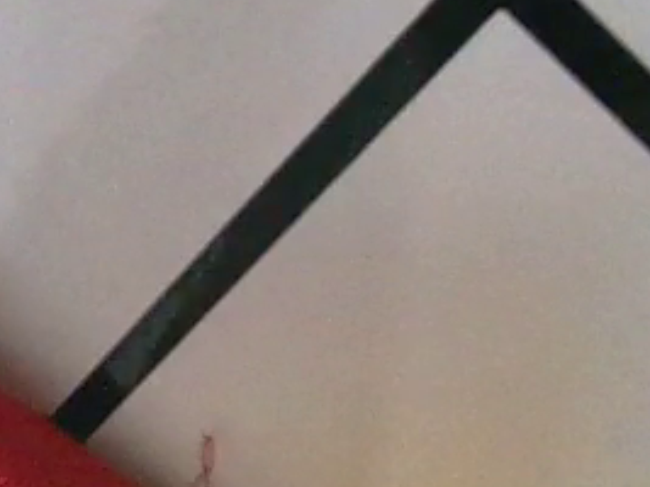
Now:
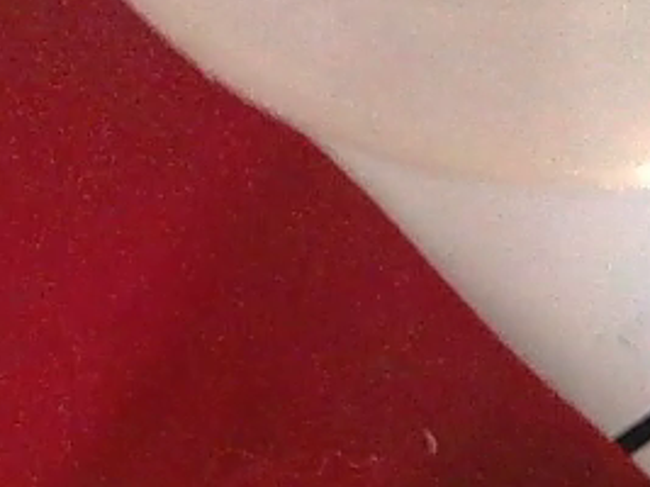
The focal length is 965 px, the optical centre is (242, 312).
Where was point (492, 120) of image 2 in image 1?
out of view
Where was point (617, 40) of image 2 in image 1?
out of view
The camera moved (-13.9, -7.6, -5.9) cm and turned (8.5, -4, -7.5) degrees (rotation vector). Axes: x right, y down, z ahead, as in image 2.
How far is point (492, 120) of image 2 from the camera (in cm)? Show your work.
Same point in image 1: out of view, so can't triangulate
Depth by eye ≈ 15.4 cm
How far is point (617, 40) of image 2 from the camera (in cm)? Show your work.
Same point in image 1: out of view, so can't triangulate
Depth by eye ≈ 14.7 cm
